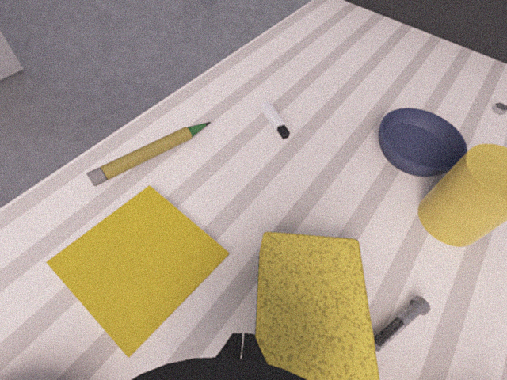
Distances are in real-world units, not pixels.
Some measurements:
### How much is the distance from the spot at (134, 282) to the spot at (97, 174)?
roughly 96 millimeters

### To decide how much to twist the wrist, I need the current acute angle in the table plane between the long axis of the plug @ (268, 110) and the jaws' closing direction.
roughly 64 deg

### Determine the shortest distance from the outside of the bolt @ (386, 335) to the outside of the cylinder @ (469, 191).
roughly 60 millimeters

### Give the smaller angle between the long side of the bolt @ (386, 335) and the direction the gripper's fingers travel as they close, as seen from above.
roughly 36 deg

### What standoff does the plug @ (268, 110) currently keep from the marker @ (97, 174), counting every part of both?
roughly 57 millimeters

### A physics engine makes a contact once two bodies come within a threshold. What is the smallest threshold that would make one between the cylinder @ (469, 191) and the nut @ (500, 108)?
roughly 152 millimeters

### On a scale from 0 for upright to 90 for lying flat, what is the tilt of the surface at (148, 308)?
roughly 90 deg

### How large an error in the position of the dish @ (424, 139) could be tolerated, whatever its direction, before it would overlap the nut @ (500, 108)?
roughly 93 millimeters

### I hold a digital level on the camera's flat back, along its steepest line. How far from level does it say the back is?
roughly 35 deg

